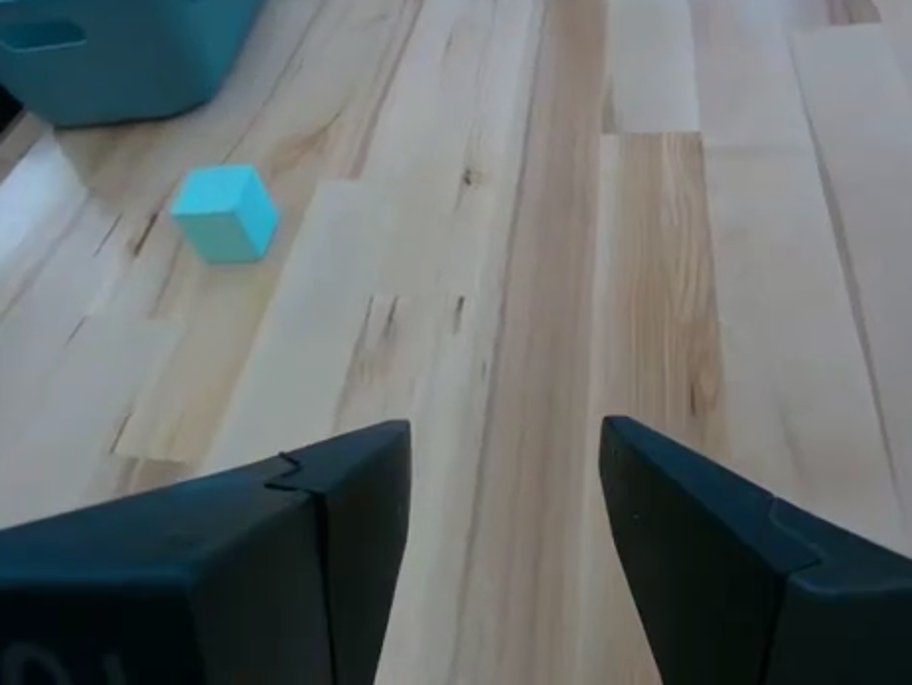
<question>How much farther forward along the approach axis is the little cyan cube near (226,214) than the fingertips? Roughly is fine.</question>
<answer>around 0.17 m</answer>
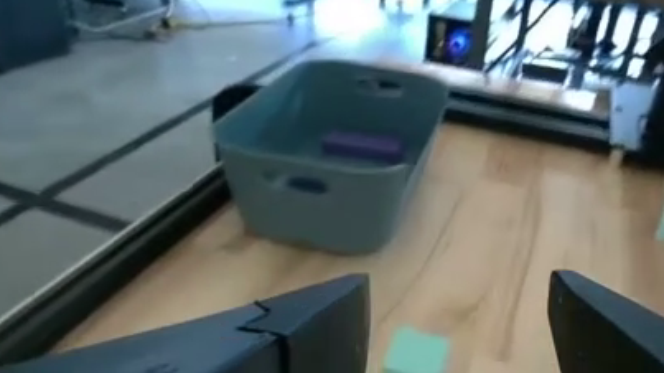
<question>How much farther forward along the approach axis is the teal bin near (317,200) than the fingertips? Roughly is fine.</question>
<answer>around 0.24 m</answer>
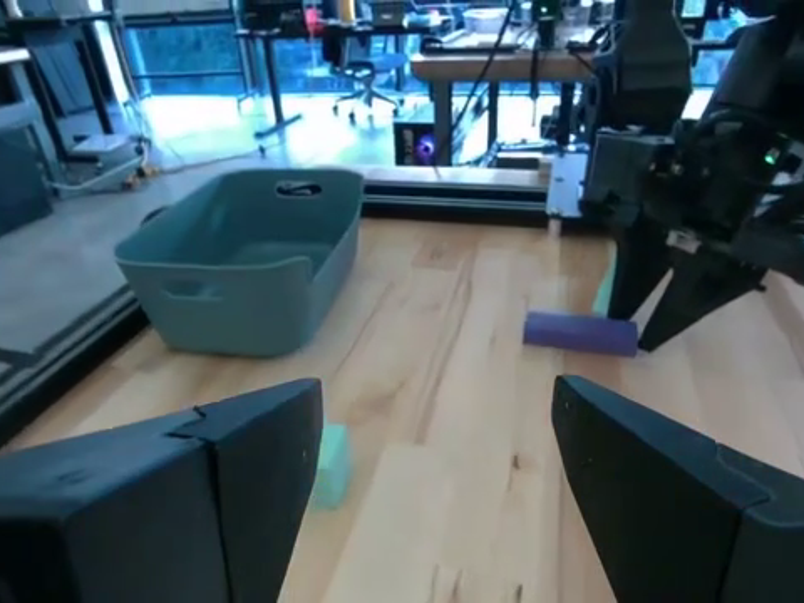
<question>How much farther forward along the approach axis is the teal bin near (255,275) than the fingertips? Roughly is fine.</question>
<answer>around 0.23 m</answer>
